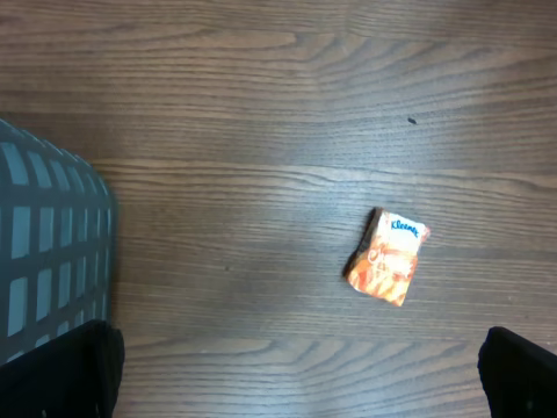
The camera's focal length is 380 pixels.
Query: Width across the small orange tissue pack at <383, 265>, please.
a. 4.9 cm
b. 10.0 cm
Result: a. 4.9 cm
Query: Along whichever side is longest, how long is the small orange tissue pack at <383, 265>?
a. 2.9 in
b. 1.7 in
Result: a. 2.9 in
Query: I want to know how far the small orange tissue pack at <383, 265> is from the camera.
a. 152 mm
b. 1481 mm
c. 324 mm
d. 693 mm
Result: c. 324 mm
